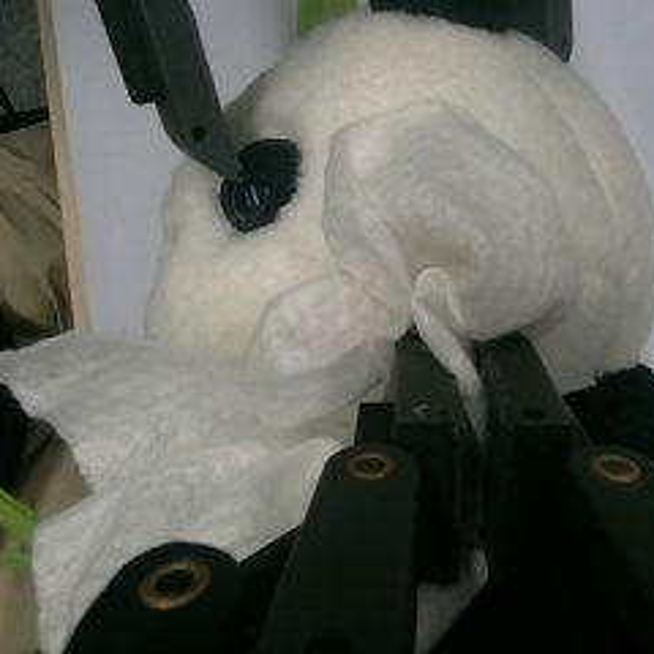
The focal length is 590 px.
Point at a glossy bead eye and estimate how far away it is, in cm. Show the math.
Pixel: (254, 197)
Opposite edges: (237, 226), (287, 139)
Span in the image = √((287 − 237)² + (226 − 139)²) = 100 px
Physical span ≈ 2.3 cm
Distance from the camera = focal length × physical span / span in the image = 590 × 2.3 / 100 = 13.6 cm
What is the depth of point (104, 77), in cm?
25.2
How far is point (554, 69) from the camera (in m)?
0.129
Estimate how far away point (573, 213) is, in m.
0.106
